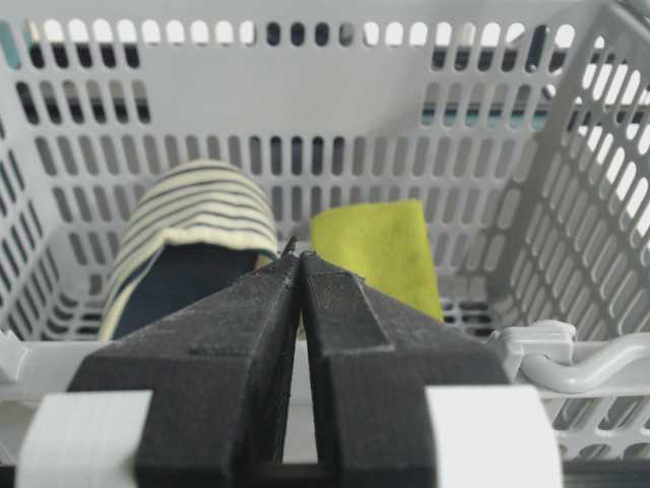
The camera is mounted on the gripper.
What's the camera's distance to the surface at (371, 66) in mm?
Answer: Roughly 394 millimeters
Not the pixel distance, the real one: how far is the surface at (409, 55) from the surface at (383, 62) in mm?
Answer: Roughly 16 millimeters
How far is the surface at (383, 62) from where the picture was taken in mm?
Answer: Roughly 392 millimeters
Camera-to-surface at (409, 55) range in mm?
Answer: Roughly 390 millimeters
